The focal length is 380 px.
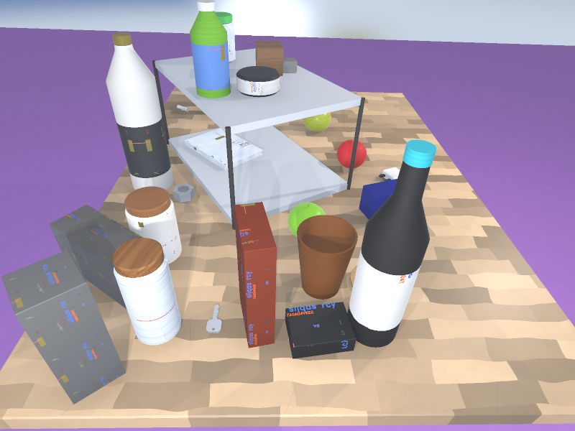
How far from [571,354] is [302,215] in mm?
453

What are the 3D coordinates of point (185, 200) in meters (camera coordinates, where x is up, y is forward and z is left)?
(0.033, 0.797, 0.217)

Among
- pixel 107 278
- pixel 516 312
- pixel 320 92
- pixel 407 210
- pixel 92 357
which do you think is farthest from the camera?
pixel 320 92

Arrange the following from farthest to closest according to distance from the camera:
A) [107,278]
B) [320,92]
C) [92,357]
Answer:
1. [320,92]
2. [107,278]
3. [92,357]

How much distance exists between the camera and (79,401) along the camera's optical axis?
1.522 ft

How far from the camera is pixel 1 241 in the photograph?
5.391ft

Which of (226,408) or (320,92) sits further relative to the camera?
(320,92)

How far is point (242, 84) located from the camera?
2.317 ft

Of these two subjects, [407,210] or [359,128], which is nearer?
[407,210]

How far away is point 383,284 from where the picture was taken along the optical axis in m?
0.460

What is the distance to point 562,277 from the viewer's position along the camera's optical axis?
5.217ft

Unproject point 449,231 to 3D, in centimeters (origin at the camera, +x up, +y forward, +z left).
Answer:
(-3.2, 75.2, -32.5)

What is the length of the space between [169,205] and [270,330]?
0.846ft

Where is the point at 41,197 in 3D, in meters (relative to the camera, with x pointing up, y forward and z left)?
(0.093, 1.910, 1.253)

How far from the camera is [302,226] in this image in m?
0.581

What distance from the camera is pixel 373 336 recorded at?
52.4 centimetres

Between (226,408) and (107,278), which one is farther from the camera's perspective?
(107,278)

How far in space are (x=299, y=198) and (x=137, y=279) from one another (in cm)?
42.3

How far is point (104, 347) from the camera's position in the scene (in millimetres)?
447

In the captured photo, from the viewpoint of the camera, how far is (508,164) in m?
2.346

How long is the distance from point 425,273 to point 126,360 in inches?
19.47

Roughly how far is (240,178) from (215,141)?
0.174 m

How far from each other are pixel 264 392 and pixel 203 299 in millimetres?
181
